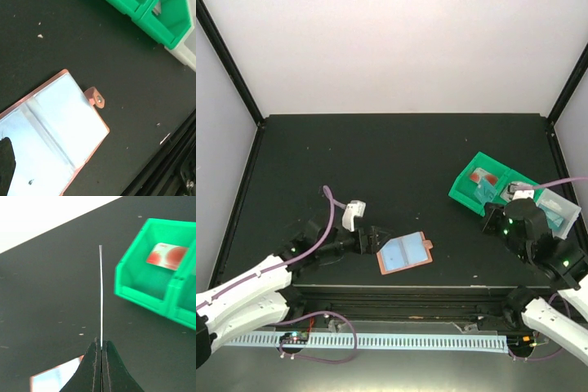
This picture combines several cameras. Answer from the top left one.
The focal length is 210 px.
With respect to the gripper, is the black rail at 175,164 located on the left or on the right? right
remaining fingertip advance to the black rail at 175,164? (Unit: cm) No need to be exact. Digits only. 21
